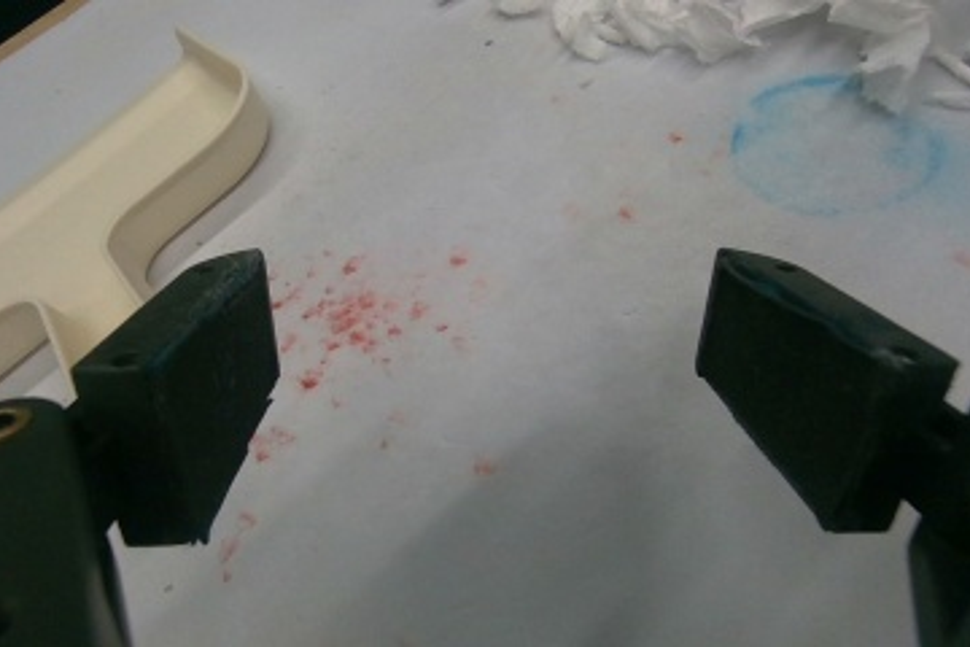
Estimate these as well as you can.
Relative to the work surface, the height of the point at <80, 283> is 0.000 m.
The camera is 0.118 m above the work surface.
